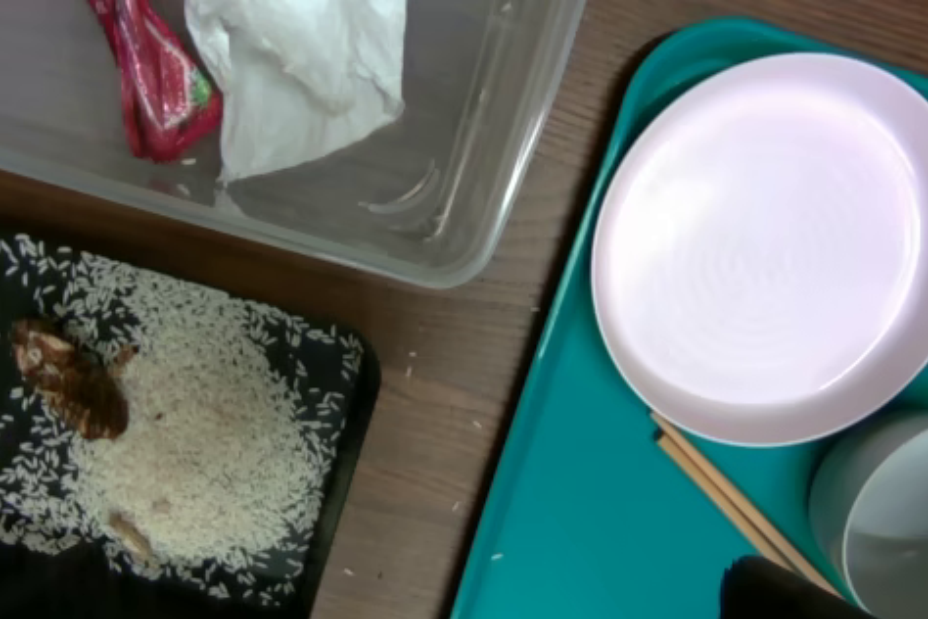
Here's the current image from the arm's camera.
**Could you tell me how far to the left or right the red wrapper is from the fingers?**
For the red wrapper: 108 millimeters left.

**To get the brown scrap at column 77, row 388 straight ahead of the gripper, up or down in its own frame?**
Move the gripper down.

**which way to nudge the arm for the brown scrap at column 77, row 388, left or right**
Pretty sure it's left.

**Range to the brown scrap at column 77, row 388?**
304 millimeters, roughly.

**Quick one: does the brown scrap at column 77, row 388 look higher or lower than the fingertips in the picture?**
The brown scrap at column 77, row 388 is higher in the picture.

